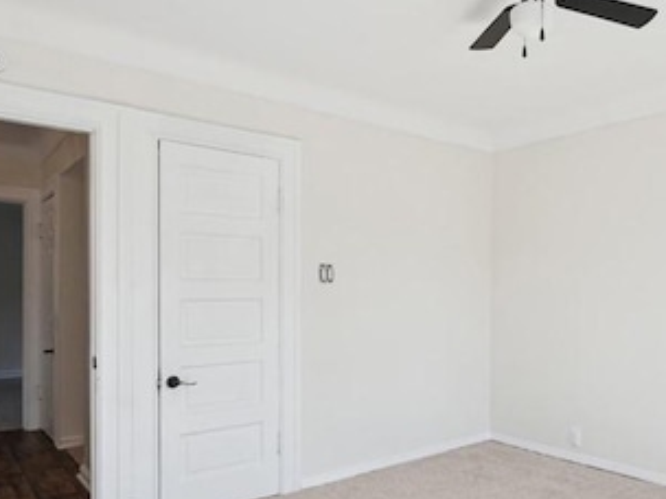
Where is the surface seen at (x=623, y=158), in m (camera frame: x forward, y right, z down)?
(4.01, 2.03, -0.64)

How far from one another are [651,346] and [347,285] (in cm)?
212

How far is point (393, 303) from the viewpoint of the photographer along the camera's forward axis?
453 centimetres

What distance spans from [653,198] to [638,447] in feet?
5.61

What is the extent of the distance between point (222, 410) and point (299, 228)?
1214 millimetres

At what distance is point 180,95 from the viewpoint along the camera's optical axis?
3.79 meters

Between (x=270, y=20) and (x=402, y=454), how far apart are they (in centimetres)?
305

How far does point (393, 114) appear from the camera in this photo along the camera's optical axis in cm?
455

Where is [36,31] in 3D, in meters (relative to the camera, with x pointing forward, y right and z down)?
(3.40, -1.37, -1.03)

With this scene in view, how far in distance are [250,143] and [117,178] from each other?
796 mm

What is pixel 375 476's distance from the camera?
13.8 feet

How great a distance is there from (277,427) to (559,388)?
2.10 m

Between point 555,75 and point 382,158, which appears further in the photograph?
point 382,158

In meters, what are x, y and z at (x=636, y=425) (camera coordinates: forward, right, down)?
(3.82, 2.07, 1.21)

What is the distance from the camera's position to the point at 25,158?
599cm

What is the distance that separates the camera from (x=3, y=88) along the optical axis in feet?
10.9

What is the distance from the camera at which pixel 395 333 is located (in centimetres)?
454

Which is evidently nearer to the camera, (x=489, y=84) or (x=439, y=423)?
(x=489, y=84)

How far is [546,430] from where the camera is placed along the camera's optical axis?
448 cm

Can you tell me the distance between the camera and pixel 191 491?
3.67 meters

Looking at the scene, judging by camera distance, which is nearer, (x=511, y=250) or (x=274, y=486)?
(x=274, y=486)
